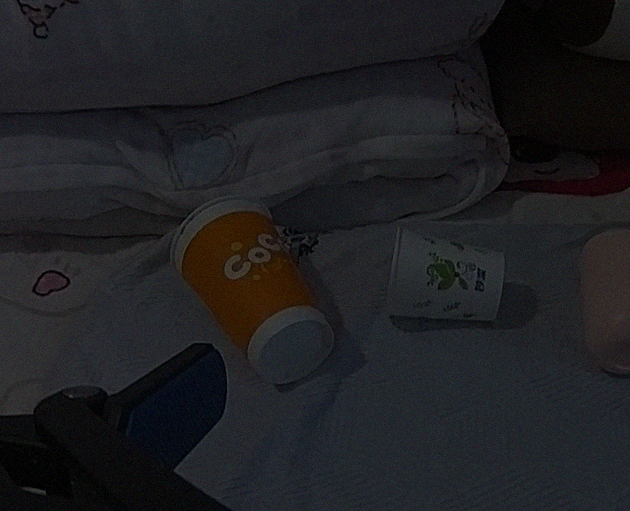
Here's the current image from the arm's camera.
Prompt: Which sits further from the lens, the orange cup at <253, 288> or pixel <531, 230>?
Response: pixel <531, 230>

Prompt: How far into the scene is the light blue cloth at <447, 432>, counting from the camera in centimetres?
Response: 42.6

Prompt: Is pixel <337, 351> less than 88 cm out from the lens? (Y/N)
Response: Y

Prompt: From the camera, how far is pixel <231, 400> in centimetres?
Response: 46.8

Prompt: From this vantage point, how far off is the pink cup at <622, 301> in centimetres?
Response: 42.5

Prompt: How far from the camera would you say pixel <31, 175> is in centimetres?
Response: 58.9

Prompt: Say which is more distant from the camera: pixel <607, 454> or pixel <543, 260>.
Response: pixel <543, 260>

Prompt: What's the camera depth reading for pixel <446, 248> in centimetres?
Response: 48.1

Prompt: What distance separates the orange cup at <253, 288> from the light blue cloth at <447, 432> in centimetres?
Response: 16.2

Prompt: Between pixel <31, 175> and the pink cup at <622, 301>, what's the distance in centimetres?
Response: 50.8

